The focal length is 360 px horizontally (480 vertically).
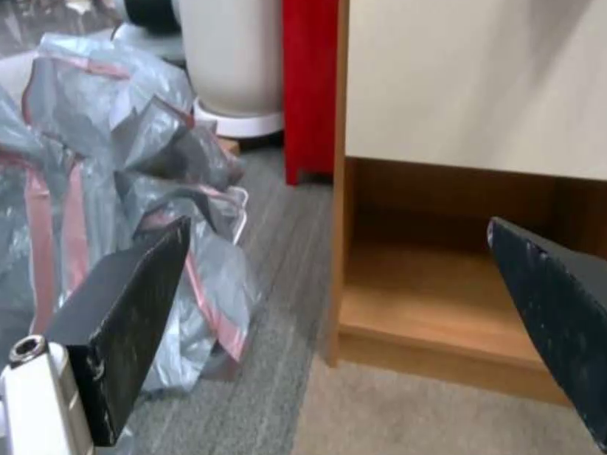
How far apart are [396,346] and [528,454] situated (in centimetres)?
19.1

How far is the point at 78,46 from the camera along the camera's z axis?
0.660 meters

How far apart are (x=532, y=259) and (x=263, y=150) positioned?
1047mm

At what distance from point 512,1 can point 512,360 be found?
347mm

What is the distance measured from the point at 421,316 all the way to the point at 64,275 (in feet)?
1.585

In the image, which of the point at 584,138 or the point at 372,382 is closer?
the point at 584,138

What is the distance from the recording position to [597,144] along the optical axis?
13.59 inches

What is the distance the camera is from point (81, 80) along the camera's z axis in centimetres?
64.9

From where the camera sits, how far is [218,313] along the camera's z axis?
0.525 meters

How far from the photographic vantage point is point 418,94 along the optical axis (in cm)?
36.2

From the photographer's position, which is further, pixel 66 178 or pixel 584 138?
pixel 66 178

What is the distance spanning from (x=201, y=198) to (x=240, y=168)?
1.231ft

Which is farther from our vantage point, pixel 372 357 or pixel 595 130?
pixel 372 357

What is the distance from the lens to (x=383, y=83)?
0.365 metres

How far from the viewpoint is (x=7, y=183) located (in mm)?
476

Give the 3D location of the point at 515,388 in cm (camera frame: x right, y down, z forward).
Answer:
(30.2, 17.3, 51.4)

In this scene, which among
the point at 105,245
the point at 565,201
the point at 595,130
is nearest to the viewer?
the point at 595,130

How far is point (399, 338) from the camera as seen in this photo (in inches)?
20.32

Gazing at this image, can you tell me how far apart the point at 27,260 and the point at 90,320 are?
1.549 ft

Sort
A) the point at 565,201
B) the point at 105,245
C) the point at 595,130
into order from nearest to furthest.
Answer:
the point at 595,130 → the point at 105,245 → the point at 565,201

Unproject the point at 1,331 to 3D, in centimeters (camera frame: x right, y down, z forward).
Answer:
(-31.7, 8.2, 37.9)

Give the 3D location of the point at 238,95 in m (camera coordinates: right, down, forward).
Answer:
(-0.188, -0.288, 1.044)

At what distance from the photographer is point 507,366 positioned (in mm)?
501
